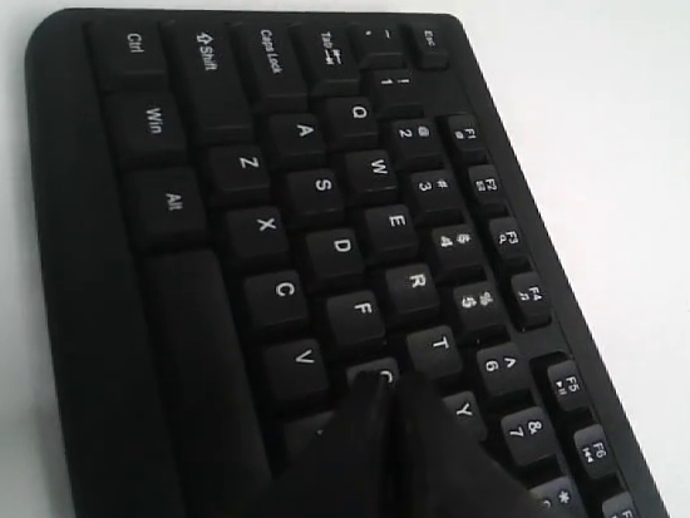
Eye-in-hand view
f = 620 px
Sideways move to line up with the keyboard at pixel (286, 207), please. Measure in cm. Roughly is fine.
left by 3
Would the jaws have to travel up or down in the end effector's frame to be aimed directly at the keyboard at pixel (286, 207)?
up
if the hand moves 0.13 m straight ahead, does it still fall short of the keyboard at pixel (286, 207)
no
